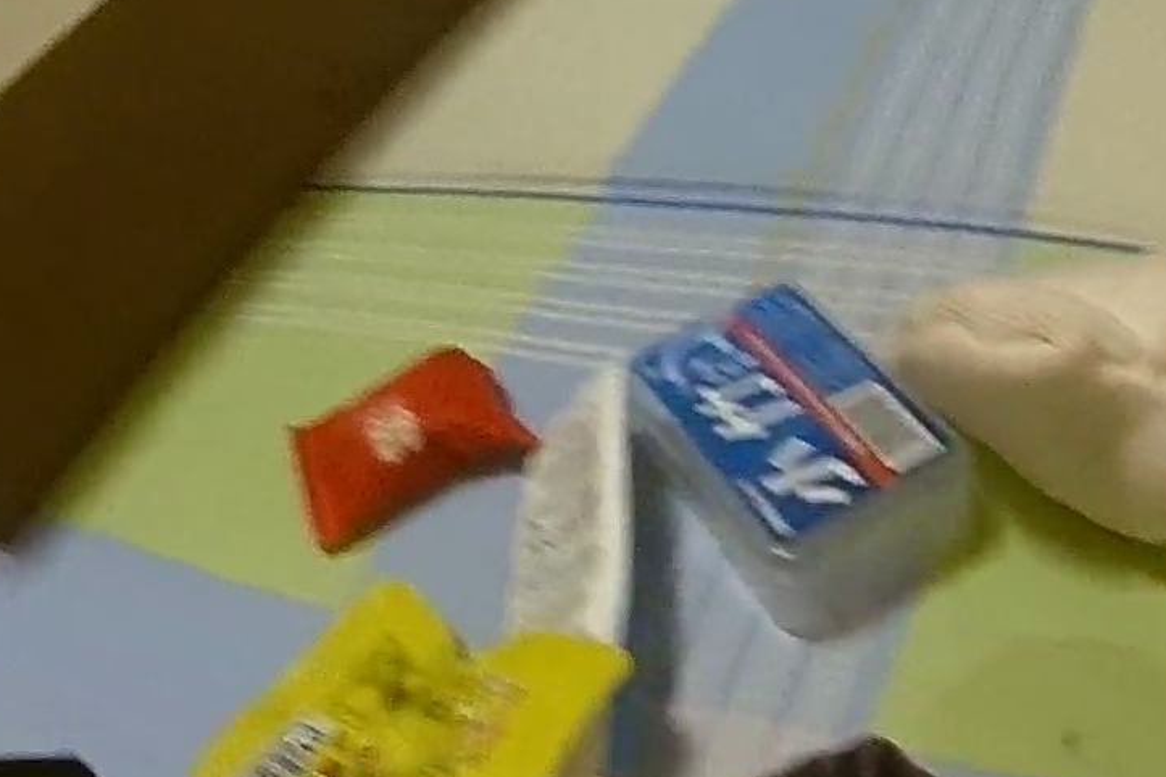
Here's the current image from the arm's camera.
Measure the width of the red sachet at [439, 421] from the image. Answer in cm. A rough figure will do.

3

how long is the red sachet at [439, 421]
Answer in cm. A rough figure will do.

6

